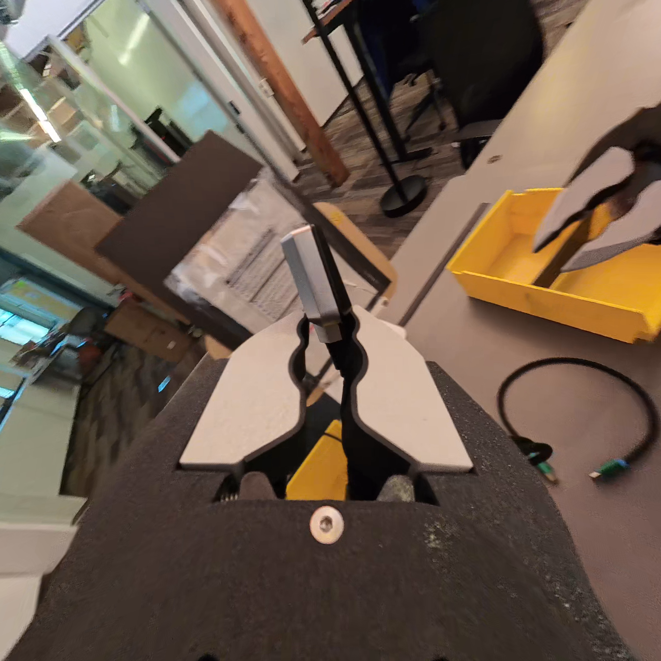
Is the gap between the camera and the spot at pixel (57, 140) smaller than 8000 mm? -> yes
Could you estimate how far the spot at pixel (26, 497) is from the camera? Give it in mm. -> about 2411 mm
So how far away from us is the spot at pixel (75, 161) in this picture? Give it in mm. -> about 4582 mm
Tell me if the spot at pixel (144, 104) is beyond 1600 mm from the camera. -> yes
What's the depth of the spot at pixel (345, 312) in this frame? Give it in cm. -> about 11 cm
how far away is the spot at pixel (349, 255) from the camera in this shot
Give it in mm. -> about 522 mm
